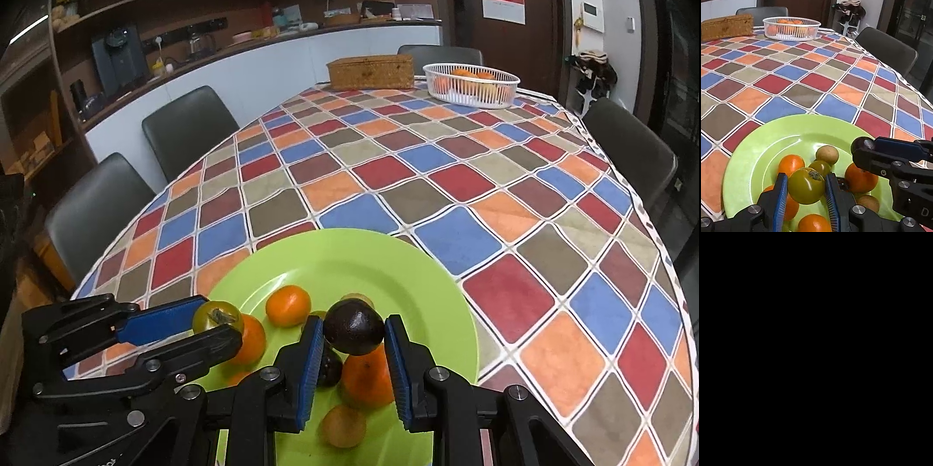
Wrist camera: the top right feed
If you measured from the camera, would the wicker box at pixel 726,26 or the green tomato at pixel 806,185 be closer? the green tomato
Is the spot at pixel 819,138 less than 20 in from the camera? Yes or no? yes
camera to the plate at pixel 742,168 distance pls
Answer in inches. 6.9 in
Tell me how far into the scene the spot at pixel 745,31 sits, measured from the camera. Answer in inches. 26.0 in
What distance separates the wicker box at pixel 726,26 from the green tomato at pixel 806,185, in inches? 30.6 in
In this picture, how far from the camera is the spot at pixel 918,77, in inches? 53.7 in
Pick the farther one: the spot at pixel 849,69 or the spot at pixel 907,224. the spot at pixel 849,69
Depth estimate for the spot at pixel 798,109, please. Answer in inches. 11.8 in
